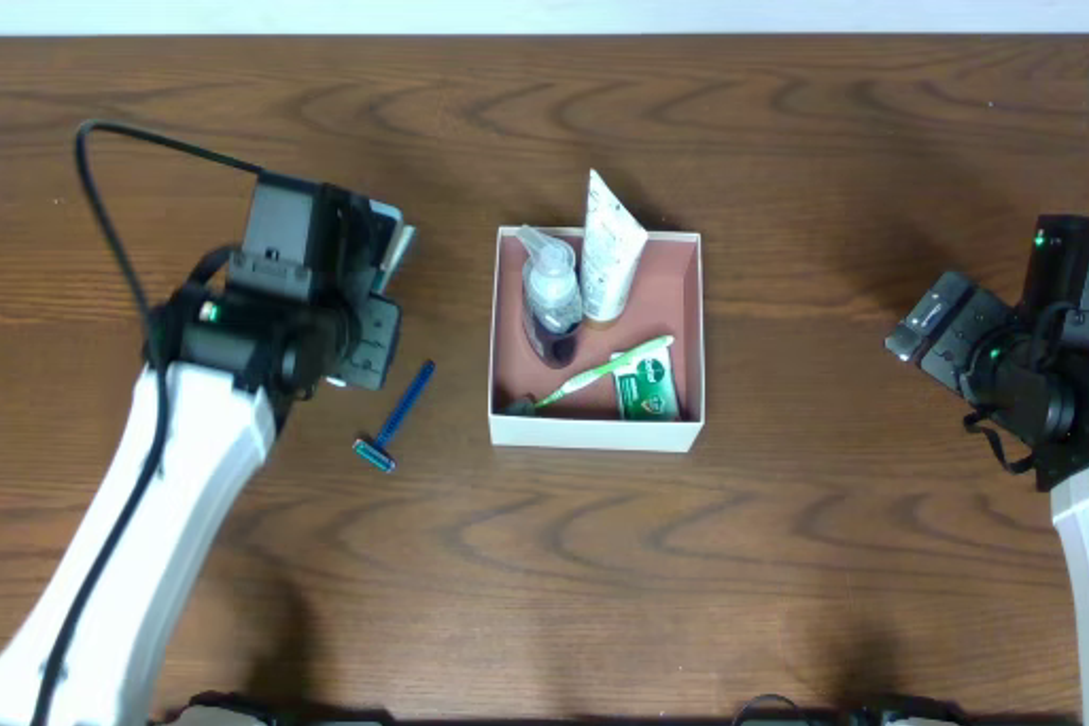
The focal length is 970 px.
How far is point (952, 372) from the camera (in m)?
0.644
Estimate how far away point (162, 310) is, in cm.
53.0
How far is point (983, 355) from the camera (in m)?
0.618
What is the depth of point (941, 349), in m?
0.643
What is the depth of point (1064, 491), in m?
0.478
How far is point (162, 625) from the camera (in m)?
0.460
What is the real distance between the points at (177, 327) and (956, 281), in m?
0.500
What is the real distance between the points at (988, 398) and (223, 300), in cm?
46.4
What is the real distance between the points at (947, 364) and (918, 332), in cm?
3.5
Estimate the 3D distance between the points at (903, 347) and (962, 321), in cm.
4.6
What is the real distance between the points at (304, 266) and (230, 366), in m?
0.097
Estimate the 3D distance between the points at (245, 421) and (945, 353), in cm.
45.2
